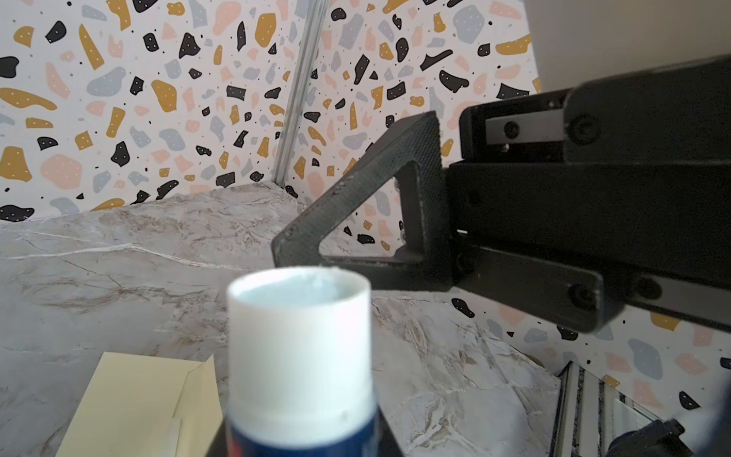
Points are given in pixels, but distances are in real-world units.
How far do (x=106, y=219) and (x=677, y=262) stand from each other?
0.661m

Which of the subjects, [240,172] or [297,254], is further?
[240,172]

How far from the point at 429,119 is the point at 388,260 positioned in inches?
2.02

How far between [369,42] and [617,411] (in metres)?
0.756

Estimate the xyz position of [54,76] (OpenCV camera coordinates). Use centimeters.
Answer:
(-44.6, -20.5, 42.6)

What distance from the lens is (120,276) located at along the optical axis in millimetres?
439

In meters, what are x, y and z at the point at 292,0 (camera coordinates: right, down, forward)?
(-0.159, -0.455, 0.710)

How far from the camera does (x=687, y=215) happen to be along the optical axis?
97 millimetres

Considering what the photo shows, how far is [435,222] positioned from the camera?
142 mm

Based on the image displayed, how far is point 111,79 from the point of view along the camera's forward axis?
490 millimetres

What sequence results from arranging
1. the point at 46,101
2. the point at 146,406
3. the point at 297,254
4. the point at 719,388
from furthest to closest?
the point at 719,388
the point at 46,101
the point at 146,406
the point at 297,254

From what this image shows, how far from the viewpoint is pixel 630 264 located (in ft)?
0.363

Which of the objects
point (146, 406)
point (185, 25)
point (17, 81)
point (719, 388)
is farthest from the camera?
point (719, 388)

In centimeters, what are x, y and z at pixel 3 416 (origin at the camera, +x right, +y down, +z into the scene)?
(-32.2, 15.7, 26.5)

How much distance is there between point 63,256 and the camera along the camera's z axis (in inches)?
16.80

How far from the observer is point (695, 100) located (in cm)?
8.4

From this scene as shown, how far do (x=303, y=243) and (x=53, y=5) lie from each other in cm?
56.6

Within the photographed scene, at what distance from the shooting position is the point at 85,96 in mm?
469

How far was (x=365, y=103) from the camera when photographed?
0.780 metres

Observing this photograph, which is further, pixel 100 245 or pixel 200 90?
pixel 200 90

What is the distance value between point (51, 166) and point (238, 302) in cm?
64.0

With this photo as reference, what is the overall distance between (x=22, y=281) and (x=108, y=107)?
280 mm

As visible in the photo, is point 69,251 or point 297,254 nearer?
point 297,254
